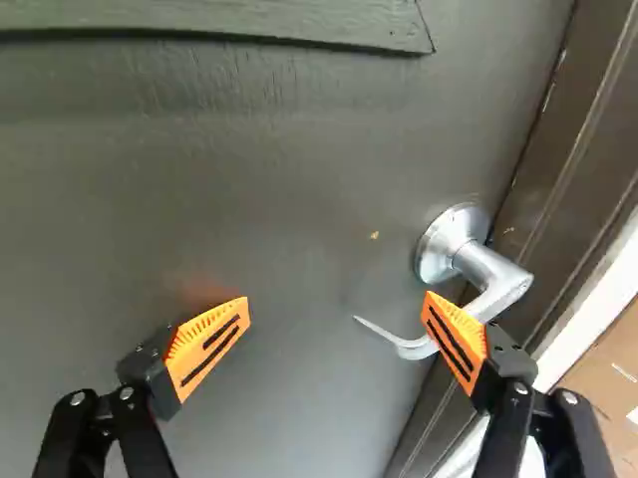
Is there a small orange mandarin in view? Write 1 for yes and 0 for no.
0
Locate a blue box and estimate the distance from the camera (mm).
not visible
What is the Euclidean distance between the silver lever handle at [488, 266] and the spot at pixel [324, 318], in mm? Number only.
143
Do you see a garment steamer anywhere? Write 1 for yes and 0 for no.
0
